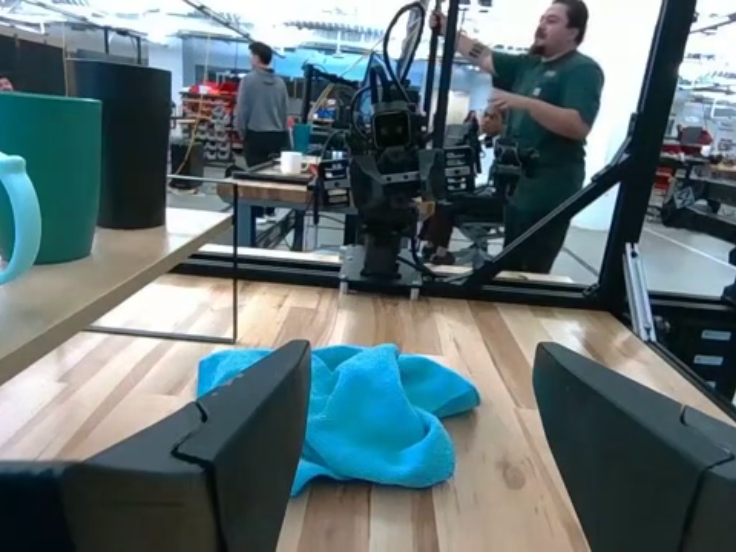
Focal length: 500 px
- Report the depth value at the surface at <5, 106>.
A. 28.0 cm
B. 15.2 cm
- A
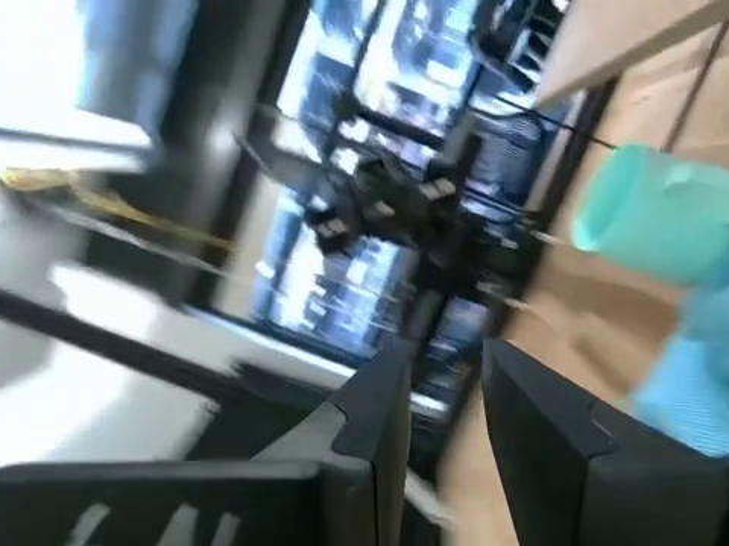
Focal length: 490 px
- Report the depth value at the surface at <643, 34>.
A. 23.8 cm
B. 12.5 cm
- A
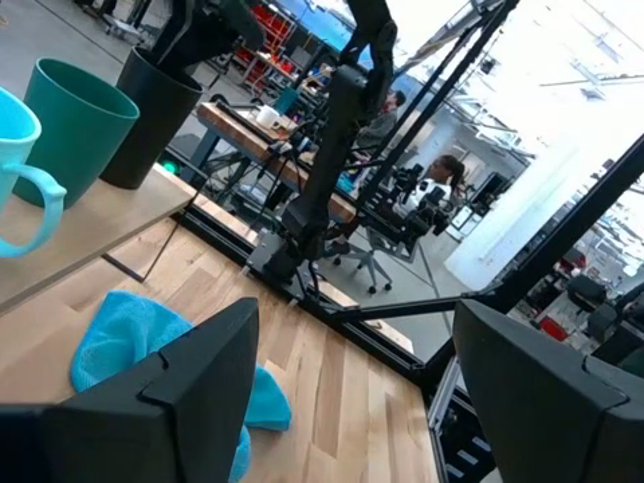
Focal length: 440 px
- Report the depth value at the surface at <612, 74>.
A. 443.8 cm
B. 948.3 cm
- A
